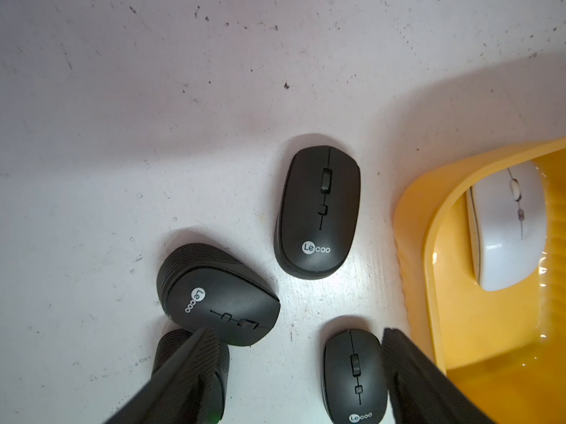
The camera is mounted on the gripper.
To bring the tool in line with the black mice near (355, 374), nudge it right.
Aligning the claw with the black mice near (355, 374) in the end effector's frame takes 51 mm to the right and 124 mm down.
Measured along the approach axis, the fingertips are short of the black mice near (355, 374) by 60 mm.
